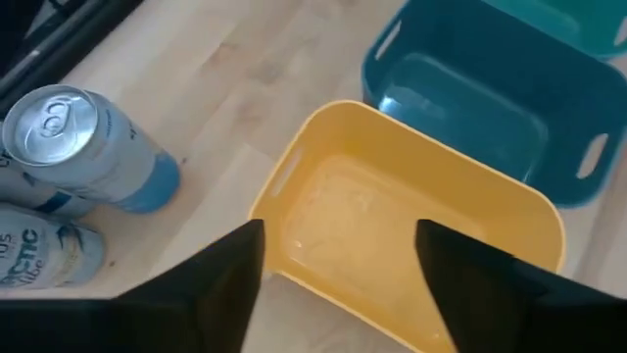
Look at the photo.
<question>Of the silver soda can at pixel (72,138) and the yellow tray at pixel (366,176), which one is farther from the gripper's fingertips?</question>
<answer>yellow tray</answer>
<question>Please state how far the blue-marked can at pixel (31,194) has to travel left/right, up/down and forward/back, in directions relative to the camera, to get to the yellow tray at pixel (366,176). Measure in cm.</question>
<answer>right 25.7; up 1.4; forward 8.2</answer>
